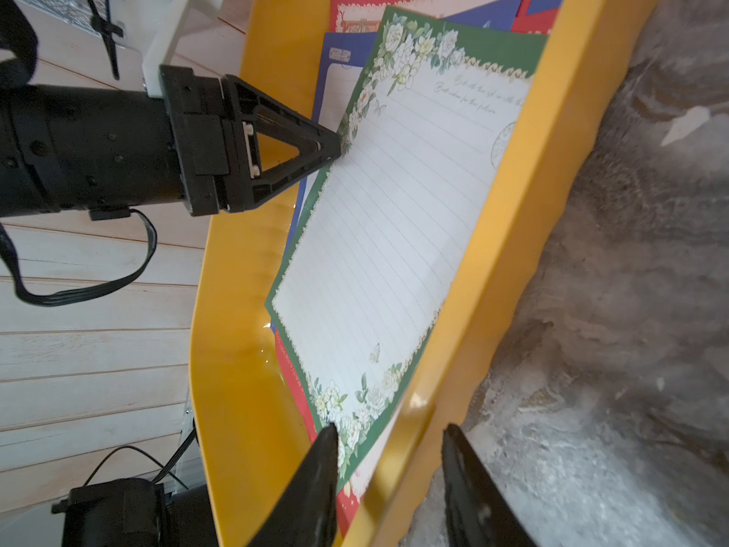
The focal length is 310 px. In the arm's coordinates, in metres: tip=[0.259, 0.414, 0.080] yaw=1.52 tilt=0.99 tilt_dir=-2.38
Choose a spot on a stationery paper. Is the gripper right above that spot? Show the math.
Stationery paper: pixel (389, 217)
Spot straight below the gripper: (397, 442)
Offset right in the image ≈ -0.056 m
Offset up in the image ≈ 0.091 m
Image right, in the arm's axes = (cos(yaw), sin(yaw)) = (cos(1.52), sin(1.52)) = (0.051, 0.999)
Image up, in the arm's axes = (-sin(yaw), cos(yaw)) = (-0.999, 0.051)
Move = offset right × image right + offset up × image up = -0.056 × (0.051, 0.999) + 0.091 × (-0.999, 0.051) = (-0.094, -0.051) m
Goal = tip + move = (0.259, 0.414) + (-0.094, -0.051) = (0.165, 0.363) m
Length of the move = √((-0.094)² + (-0.051)²) = 0.107 m
Lined up (within 0.02 m)? 0.107 ≥ 0.02, so no
